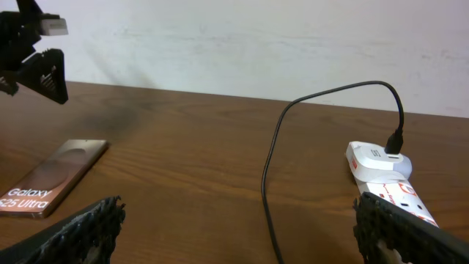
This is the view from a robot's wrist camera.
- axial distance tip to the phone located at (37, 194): 175 mm
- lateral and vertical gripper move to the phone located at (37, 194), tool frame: 260 mm to the left, then 135 mm down
